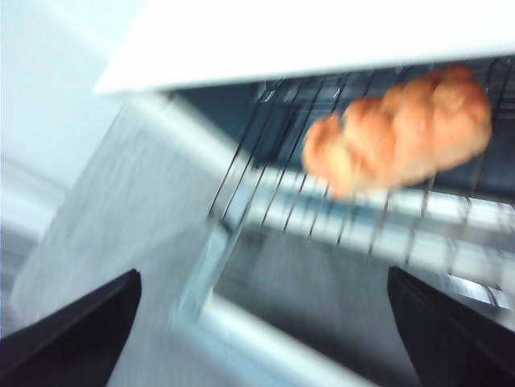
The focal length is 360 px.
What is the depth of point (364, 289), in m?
0.295
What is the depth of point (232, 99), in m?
0.335
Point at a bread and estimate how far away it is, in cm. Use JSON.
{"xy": [430, 124], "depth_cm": 19.3}
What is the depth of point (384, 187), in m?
0.227
